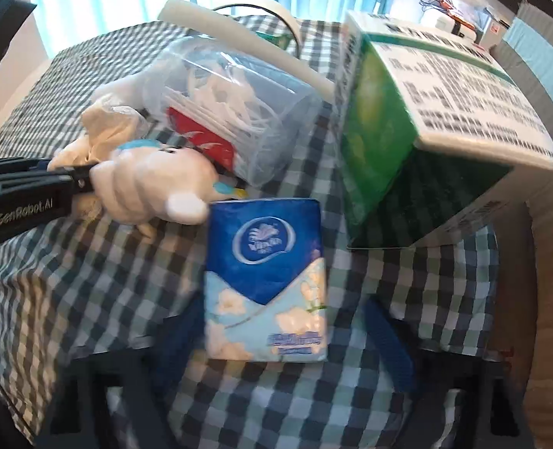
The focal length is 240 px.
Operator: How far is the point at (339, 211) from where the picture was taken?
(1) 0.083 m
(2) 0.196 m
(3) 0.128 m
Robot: 3
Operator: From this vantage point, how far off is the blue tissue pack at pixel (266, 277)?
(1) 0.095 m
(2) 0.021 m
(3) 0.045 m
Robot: 1
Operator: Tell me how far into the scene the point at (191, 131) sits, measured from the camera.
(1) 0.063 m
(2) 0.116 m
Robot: 2
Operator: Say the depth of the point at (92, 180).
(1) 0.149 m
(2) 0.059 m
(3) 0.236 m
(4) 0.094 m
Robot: 4
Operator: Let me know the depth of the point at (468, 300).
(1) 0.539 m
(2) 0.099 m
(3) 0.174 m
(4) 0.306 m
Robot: 2
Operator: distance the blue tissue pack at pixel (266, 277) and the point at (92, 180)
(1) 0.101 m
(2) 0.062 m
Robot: 1
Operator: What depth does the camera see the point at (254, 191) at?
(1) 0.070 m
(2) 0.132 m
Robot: 2
